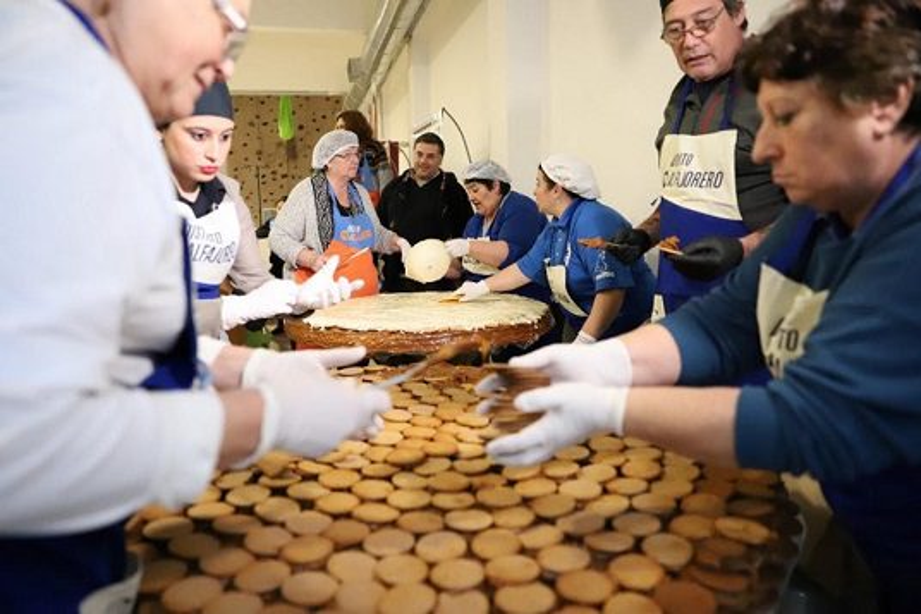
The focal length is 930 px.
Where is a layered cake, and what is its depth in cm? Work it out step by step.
Position in the image: (469, 525)
Edges: (129, 525), (794, 525)
Size in the image = 794 − 129 = 665 px
Real size ≈ 88.8 cm
Depth = focal length × real size / size in the image = 930 × 88.8 / 665 = 124.2 cm
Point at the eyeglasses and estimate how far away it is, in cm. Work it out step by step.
Position in the image: (695, 30)
Edges: (662, 38), (724, 11)
Size in the image = √((724 − 662)² + (38 − 11)²) = 68 px
Real size ≈ 13.6 cm
Depth = focal length × real size / size in the image = 930 × 13.6 / 68 = 186.0 cm
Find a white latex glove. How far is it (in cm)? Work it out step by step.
Position in the image: (561, 420)
Edges: (487, 453), (628, 389)
Size in the image = √((628 − 487)² + (453 − 389)²) = 155 px
Real size ≈ 20.0 cm
Depth = focal length × real size / size in the image = 930 × 20.0 / 155 = 120.0 cm
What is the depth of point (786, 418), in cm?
110.5
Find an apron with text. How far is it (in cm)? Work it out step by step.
Position in the image: (696, 195)
Edges: (681, 305), (713, 93)
Size in the image = √((713 − 681)² + (305 − 93)²) = 214 px
Real size ≈ 43.3 cm
Depth = focal length × real size / size in the image = 930 × 43.3 / 214 = 188.2 cm
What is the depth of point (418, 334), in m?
1.961
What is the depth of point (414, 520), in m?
1.262
